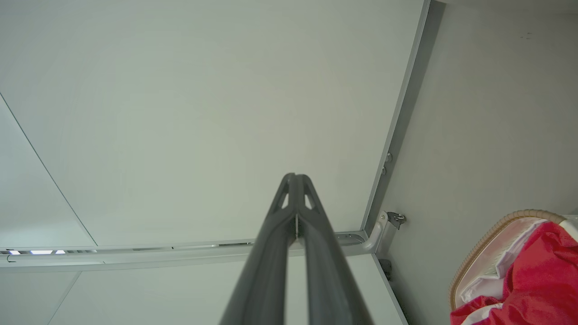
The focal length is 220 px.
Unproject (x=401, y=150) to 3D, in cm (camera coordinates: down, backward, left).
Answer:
(-4.0, -81.3, -41.7)

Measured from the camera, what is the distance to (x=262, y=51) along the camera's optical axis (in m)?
0.59

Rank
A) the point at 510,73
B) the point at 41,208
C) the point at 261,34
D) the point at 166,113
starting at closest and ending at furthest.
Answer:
1. the point at 510,73
2. the point at 261,34
3. the point at 166,113
4. the point at 41,208

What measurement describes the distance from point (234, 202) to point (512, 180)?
79.4 centimetres

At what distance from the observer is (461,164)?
55.8 centimetres

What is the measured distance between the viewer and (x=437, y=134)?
0.64 meters

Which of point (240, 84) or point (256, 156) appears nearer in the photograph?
point (240, 84)

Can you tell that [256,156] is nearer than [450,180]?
No

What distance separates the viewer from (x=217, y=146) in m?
0.72

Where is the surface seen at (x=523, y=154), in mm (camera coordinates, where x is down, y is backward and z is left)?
(-14, -411, -457)

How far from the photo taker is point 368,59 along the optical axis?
0.63m

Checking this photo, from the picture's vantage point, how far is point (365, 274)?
0.81 metres

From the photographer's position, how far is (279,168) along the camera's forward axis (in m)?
0.80

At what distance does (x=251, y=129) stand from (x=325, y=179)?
34.0 cm

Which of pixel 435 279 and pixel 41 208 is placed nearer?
pixel 435 279

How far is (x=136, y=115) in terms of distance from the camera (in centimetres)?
63.6

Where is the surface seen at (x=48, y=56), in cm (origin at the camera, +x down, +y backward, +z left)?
(-27.1, -53.3, 61.7)

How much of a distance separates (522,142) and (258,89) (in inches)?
24.19

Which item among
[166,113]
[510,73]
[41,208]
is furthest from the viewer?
[41,208]

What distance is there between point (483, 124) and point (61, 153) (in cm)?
117.6

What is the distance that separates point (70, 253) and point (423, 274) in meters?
1.29

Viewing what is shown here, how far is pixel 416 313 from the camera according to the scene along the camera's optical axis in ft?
2.44

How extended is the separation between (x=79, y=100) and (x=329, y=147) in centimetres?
75.7
